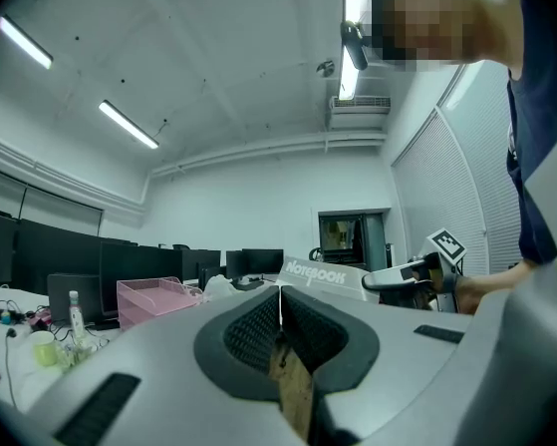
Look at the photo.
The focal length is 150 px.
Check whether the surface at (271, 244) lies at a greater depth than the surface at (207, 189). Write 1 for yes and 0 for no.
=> 0
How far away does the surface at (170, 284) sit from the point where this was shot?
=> 0.61 m
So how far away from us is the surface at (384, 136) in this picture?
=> 1.81 m
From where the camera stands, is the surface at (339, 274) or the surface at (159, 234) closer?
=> The surface at (339, 274)
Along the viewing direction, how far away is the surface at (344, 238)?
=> 2.47 m
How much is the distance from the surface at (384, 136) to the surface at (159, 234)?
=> 4.57 m
